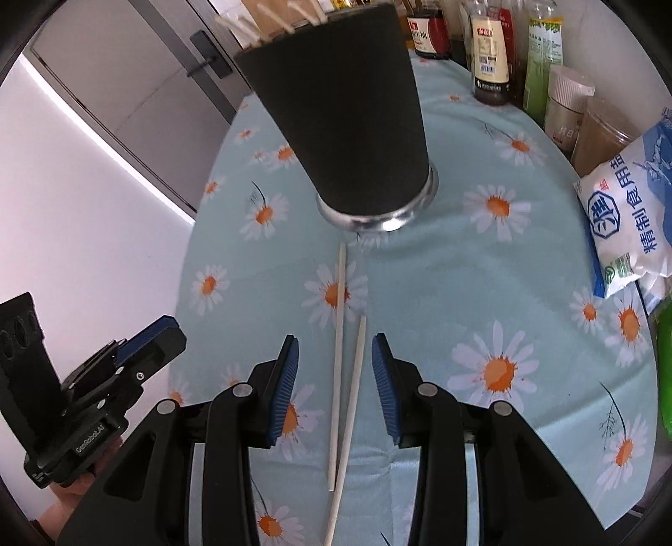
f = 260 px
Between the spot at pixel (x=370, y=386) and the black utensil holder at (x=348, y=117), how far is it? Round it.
17 centimeters
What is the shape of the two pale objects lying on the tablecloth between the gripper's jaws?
They are long, thin and straight, like sticks.
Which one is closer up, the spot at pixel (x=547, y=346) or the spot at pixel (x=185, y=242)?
the spot at pixel (x=547, y=346)
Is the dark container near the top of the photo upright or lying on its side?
Upright
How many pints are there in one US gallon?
Eight pints
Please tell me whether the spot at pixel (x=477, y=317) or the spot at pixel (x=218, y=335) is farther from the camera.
the spot at pixel (x=218, y=335)
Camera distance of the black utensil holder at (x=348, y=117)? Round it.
13 centimeters
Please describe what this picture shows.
A gripper with two black jaws is positioned over a pair of chopsticks on a light blue, daisy-patterned tablecloth, with a dark container, bottles, jars and a white and blue packet around them.
